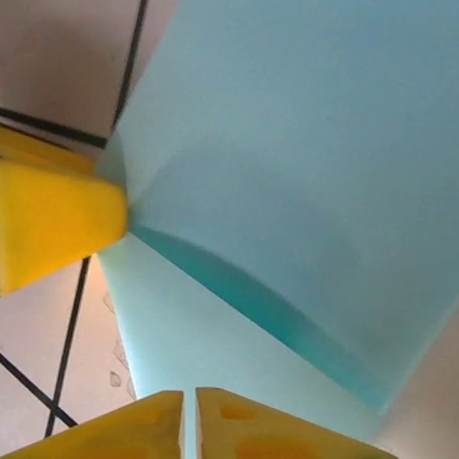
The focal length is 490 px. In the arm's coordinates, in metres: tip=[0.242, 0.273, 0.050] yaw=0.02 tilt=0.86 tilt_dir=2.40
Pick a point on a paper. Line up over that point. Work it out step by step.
Paper: at (341, 116)
Where the gripper would land: (289, 380)
Error right in the picture ≈ 0.017 m
Error up in the picture ≈ 0.063 m
Picture right, in the arm's axes = (cos(yaw), sin(yaw)) = (cos(0.02), sin(0.02)) = (1.000, 0.020)
Picture up, in the arm's axes = (-sin(yaw), cos(yaw)) = (-0.020, 1.000)
Move = error right × picture right + error up × picture up = 0.017 × (1.000, 0.020) + 0.063 × (-0.020, 1.000) = (0.016, 0.063) m
Goal = tip + move = (0.242, 0.273) + (0.016, 0.063) = (0.258, 0.336) m
Length of the move = √(0.016² + 0.063²) = 0.065 m
Lined up before moving (within 0.02 m)? 0.065 ≥ 0.02, so no
